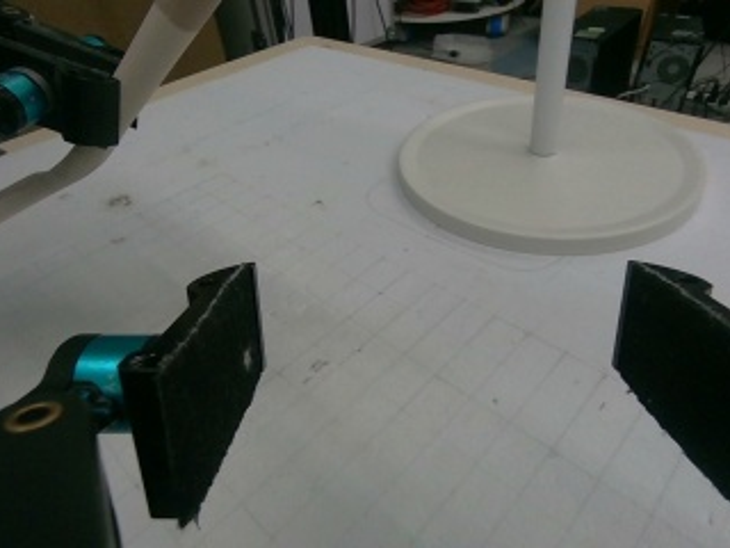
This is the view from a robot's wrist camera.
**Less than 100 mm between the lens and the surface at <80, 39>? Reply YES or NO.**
NO

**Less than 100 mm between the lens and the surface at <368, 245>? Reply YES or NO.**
NO

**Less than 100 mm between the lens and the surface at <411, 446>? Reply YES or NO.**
NO

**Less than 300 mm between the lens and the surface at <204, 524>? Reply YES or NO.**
YES

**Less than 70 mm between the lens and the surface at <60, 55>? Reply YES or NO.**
NO

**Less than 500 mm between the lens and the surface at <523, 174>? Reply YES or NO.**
YES

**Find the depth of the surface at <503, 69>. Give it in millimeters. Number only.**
2354

